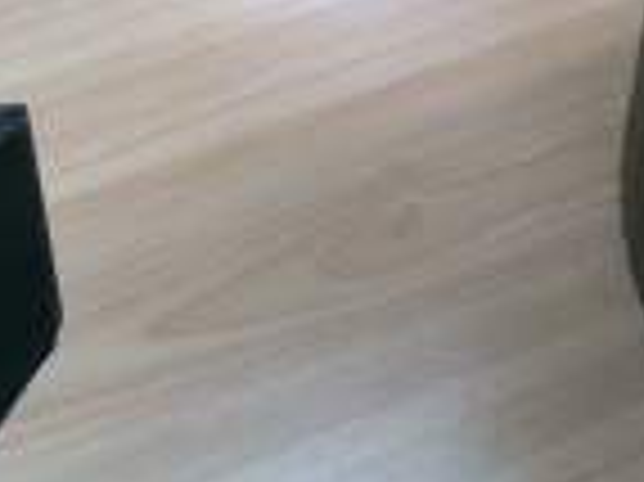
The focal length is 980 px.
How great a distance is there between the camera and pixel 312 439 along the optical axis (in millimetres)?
209

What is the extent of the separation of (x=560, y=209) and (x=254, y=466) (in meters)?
0.09

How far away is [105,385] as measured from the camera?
22.0 centimetres

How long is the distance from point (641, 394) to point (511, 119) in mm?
77

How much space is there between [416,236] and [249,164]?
0.05 meters

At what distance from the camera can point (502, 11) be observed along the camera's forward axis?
261 millimetres

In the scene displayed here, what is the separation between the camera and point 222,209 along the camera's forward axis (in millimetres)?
238

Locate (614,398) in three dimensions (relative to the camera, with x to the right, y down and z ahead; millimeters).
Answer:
(63, 34, 205)

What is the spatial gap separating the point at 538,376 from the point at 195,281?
0.08 meters

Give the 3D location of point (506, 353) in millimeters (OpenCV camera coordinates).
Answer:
(41, 25, 213)

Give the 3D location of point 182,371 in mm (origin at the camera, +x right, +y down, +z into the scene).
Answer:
(-29, 28, 219)

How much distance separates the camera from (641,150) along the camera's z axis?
7.68 inches

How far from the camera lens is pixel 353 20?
0.26 meters

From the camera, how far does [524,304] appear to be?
218mm

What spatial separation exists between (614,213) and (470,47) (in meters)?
0.06

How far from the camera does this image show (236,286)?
0.23m

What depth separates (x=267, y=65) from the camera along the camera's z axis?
0.849 feet
